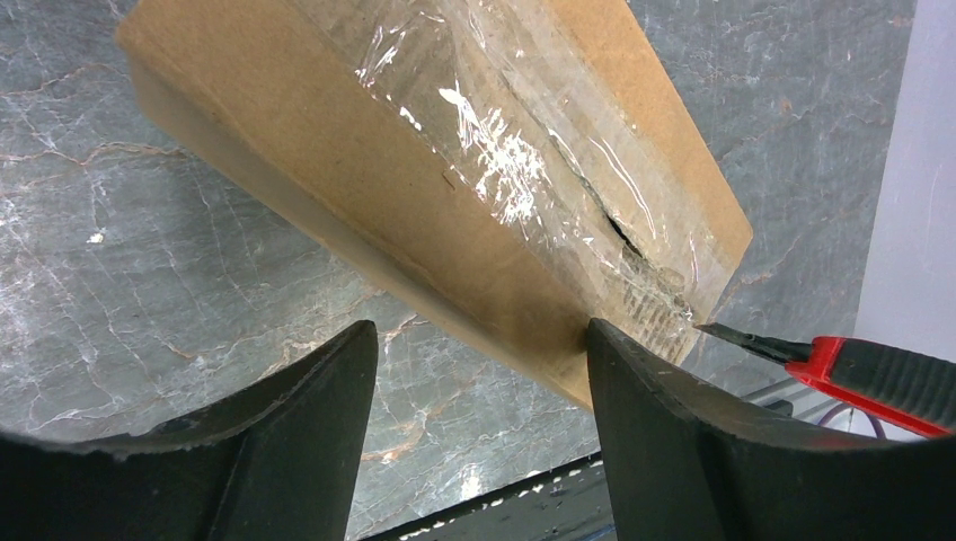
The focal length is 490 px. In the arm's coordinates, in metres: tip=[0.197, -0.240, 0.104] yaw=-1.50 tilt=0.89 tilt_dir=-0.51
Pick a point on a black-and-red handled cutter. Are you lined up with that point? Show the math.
Black-and-red handled cutter: at (894, 382)
Spot straight below the gripper: (479, 332)
Offset right in the image ≈ 0.086 m
Offset up in the image ≈ -0.010 m
Image right, in the arm's axes = (cos(yaw), sin(yaw)) = (cos(-1.50), sin(-1.50)) = (0.071, -0.997)
Image up, in the arm's axes = (-sin(yaw), cos(yaw)) = (0.997, 0.071)
Move = offset right × image right + offset up × image up = 0.086 × (0.071, -0.997) + (-0.010) × (0.997, 0.071) = (-0.004, -0.086) m
Goal = tip + move = (0.197, -0.240) + (-0.004, -0.086) = (0.193, -0.326) m
Length of the move = √((-0.004)² + (-0.086)²) = 0.086 m
Lined up (within 0.02 m)? 0.086 ≥ 0.02, so no
